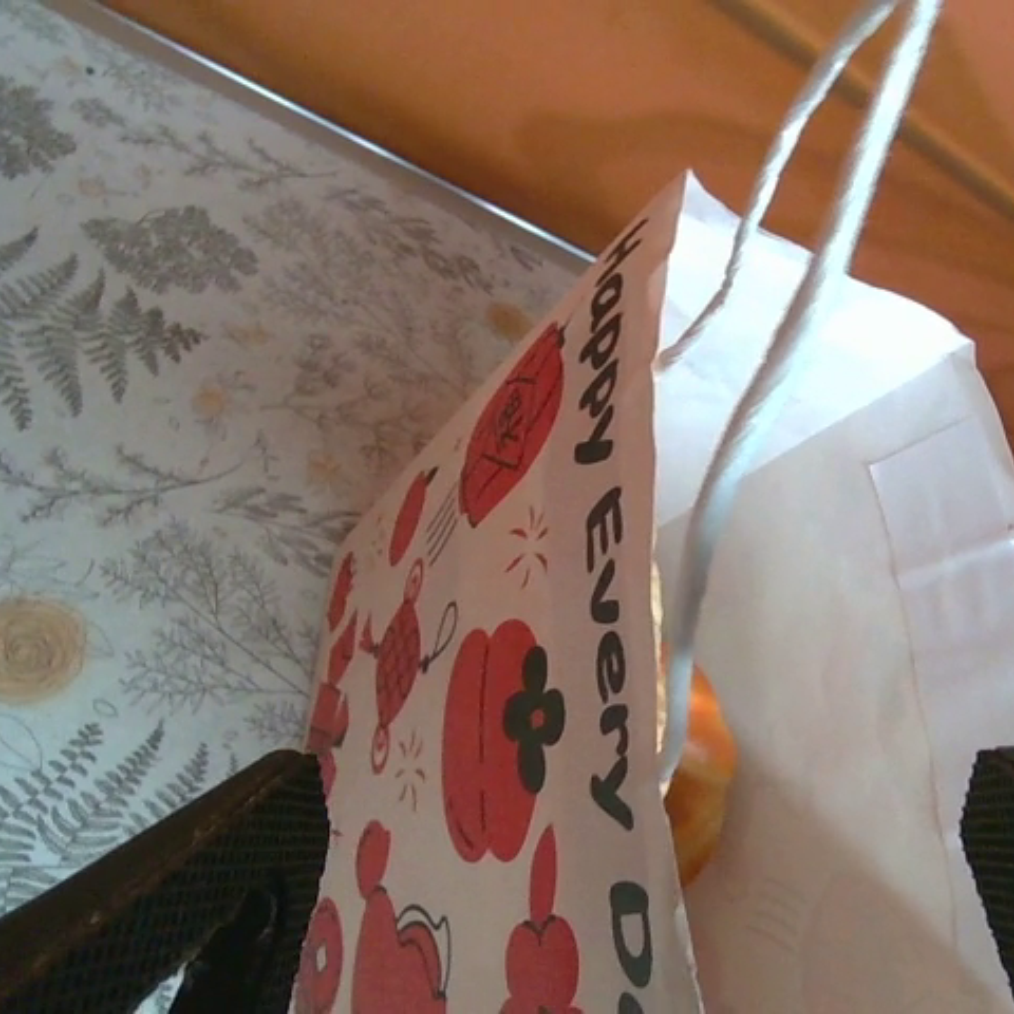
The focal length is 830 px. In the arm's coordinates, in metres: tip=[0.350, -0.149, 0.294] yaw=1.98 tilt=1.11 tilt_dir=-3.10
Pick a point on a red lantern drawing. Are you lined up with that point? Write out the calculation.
Red lantern drawing: at (516, 421)
Spot straight below the gripper: (197, 919)
Gap right in the image ≈ 0.019 m
Gap up in the image ≈ 0.113 m
Image right, in the arm's axes = (cos(yaw), sin(yaw)) = (cos(1.98), sin(1.98)) = (-0.398, 0.917)
Image up, in the arm's axes = (-sin(yaw), cos(yaw)) = (-0.917, -0.398)
Move = gap right × image right + gap up × image up = 0.019 × (-0.398, 0.917) + 0.113 × (-0.917, -0.398) = (-0.111, -0.028) m
Target = tip + move = (0.350, -0.149) + (-0.111, -0.028) = (0.239, -0.177) m
Distance to move = √((-0.111)² + (-0.028)²) = 0.114 m
Lined up (within 0.02 m)? 0.114 ≥ 0.02, so no
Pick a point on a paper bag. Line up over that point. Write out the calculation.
Paper bag: at (881, 643)
Spot straight below the gripper: (197, 919)
Gap right in the image ≈ 0.146 m
Gap up in the image ≈ 0.073 m
Image right, in the arm's axes = (cos(yaw), sin(yaw)) = (cos(1.98), sin(1.98)) = (-0.398, 0.917)
Image up, in the arm's axes = (-sin(yaw), cos(yaw)) = (-0.917, -0.398)
Move = gap right × image right + gap up × image up = 0.146 × (-0.398, 0.917) + 0.073 × (-0.917, -0.398) = (-0.125, 0.105) m
Target = tip + move = (0.350, -0.149) + (-0.125, 0.105) = (0.225, -0.044) m
Distance to move = √((-0.125)² + 0.105²) = 0.163 m
Lined up before moving (within 0.02 m)? 0.163 ≥ 0.02, so no
